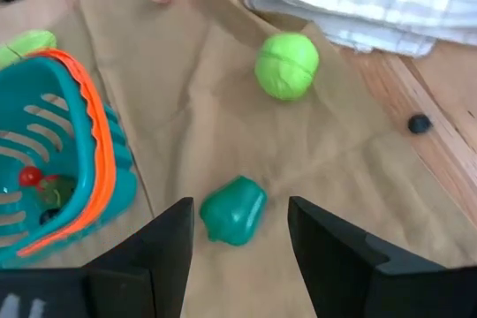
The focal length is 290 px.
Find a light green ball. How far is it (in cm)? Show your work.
Position in the image: (286, 64)
Opposite edges: (274, 97), (298, 33)
Apparent span = √((298 - 274)² + (97 - 33)²) = 68 px
Real span ≈ 5.4 cm
Distance = focal length · real span / apparent span = 290 · 5.4 / 68 = 23.0 cm
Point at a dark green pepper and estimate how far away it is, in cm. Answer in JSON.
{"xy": [233, 212], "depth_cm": 21.6}
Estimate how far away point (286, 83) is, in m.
0.226
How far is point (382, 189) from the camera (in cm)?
21.7
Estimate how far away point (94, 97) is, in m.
0.237
